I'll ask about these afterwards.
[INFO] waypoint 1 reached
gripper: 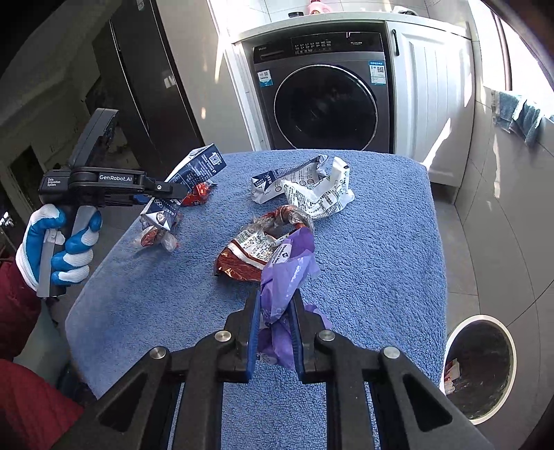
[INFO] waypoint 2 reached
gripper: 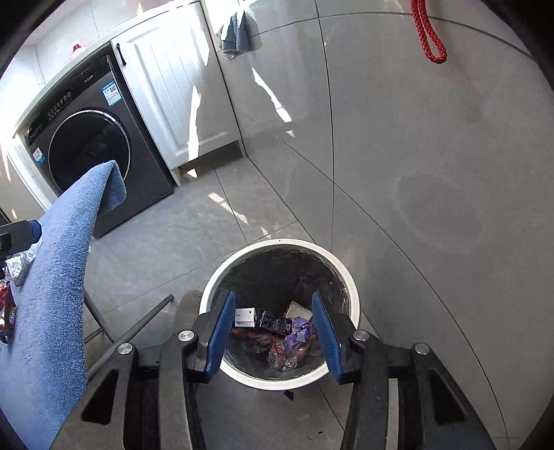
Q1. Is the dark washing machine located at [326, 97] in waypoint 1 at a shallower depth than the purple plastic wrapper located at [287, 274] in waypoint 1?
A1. no

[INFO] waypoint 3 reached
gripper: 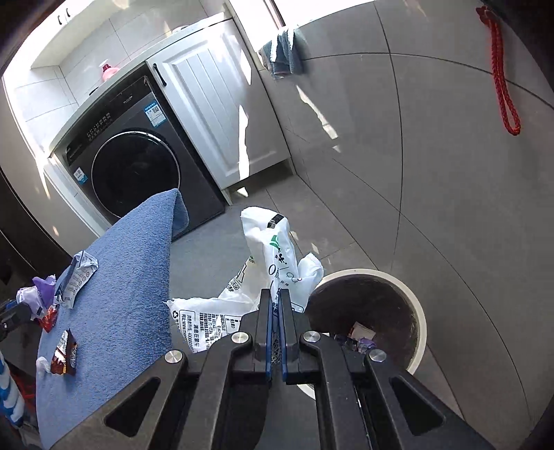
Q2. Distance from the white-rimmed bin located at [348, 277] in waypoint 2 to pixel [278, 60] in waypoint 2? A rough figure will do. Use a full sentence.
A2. The white-rimmed bin located at [348, 277] in waypoint 2 lies at a distance from pixel [278, 60] in waypoint 2 of about 0.42 meters.

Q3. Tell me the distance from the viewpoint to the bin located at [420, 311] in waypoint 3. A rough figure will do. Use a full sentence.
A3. The bin located at [420, 311] in waypoint 3 is at a depth of 0.28 meters.

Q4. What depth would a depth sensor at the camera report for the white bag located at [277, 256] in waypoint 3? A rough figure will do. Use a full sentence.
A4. The distance from the camera to the white bag located at [277, 256] in waypoint 3 is 0.12 meters.

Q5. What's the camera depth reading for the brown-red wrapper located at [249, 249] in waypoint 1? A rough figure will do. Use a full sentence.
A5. Looking through the camera, the brown-red wrapper located at [249, 249] in waypoint 1 is about 0.26 meters away.

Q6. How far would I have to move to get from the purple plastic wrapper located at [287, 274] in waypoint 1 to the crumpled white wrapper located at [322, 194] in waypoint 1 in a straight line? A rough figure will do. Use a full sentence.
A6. Taking depth into account, the purple plastic wrapper located at [287, 274] in waypoint 1 and the crumpled white wrapper located at [322, 194] in waypoint 1 are 0.22 meters apart.

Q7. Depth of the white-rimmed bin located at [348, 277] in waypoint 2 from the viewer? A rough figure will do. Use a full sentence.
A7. From the lens, the white-rimmed bin located at [348, 277] in waypoint 2 is about 0.31 meters away.

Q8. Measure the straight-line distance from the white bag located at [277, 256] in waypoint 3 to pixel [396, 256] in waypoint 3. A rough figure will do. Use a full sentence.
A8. The white bag located at [277, 256] in waypoint 3 and pixel [396, 256] in waypoint 3 sit about 0.47 meters from each other.

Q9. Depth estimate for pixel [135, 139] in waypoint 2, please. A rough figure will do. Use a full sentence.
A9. The distance between the lens and pixel [135, 139] in waypoint 2 is 0.73 meters.

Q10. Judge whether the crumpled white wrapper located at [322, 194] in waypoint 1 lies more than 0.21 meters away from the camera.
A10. yes

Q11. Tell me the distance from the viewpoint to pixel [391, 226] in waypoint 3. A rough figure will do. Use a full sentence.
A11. Relative to the camera, pixel [391, 226] in waypoint 3 sits at a depth of 0.43 meters.

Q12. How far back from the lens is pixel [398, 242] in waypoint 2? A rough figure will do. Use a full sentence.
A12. The distance between the lens and pixel [398, 242] in waypoint 2 is 0.27 meters.

